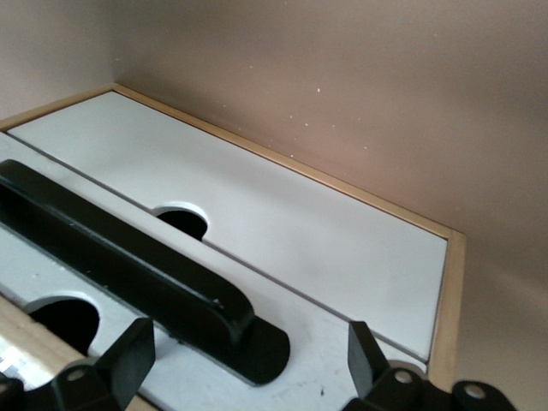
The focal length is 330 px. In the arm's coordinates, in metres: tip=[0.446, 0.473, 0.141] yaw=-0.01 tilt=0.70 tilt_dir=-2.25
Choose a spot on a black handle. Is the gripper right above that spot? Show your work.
Black handle: at (246, 342)
Where the gripper would land: (254, 327)
Offset right in the image ≈ 0.004 m
Offset up in the image ≈ 0.010 m (measured parallel to the ground, though from here the point appears below the landing spot)
Image right, in the arm's axes = (cos(yaw), sin(yaw)) = (cos(-0.01), sin(-0.01)) = (1.000, -0.010)
Image up, in the arm's axes = (-sin(yaw), cos(yaw)) = (0.010, 1.000)
Move = offset right × image right + offset up × image up = 0.004 × (1.000, -0.010) + 0.010 × (0.010, 1.000) = (0.004, 0.010) m
Goal = tip + move = (0.446, 0.473) + (0.004, 0.010) = (0.450, 0.483) m
Distance to move = √(0.004² + 0.010²) = 0.011 m
Lined up (within 0.02 m)? 0.011 < 0.02, so yes
